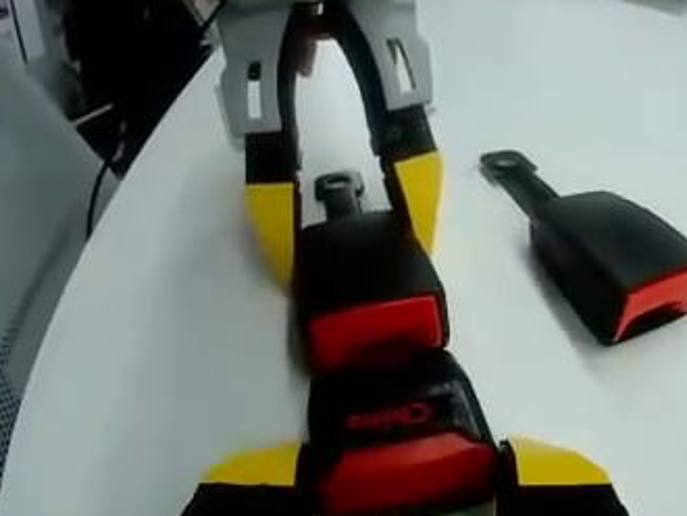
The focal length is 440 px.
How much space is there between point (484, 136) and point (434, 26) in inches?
20.29

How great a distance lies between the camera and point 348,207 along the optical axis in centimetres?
23.6

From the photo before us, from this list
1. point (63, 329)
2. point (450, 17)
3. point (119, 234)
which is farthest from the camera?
point (450, 17)

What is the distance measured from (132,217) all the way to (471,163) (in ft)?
0.776

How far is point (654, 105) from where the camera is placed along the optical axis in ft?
1.036

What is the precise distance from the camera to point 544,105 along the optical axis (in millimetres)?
334

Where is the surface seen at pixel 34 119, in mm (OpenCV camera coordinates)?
(-247, -107, 272)

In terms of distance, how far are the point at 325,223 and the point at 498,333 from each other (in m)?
0.089

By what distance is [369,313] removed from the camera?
0.140 metres

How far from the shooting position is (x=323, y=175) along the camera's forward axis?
0.881 feet

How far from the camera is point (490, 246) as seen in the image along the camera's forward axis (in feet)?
0.657

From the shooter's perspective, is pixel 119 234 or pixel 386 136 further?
pixel 119 234

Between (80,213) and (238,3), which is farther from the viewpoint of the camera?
(80,213)

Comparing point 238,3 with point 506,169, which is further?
point 506,169

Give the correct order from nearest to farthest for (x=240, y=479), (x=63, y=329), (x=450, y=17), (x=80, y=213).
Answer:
(x=240, y=479), (x=63, y=329), (x=80, y=213), (x=450, y=17)

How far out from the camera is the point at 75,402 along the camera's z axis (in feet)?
0.538

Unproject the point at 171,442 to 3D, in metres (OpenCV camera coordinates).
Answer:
(-0.065, 0.067, 0.144)

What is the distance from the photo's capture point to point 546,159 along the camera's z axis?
0.259 metres

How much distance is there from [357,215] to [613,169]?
6.77 inches

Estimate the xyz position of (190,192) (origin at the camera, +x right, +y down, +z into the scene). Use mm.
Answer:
(-111, -47, 301)

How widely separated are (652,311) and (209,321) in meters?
0.186

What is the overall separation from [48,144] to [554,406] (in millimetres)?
373

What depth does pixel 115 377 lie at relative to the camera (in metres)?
0.174
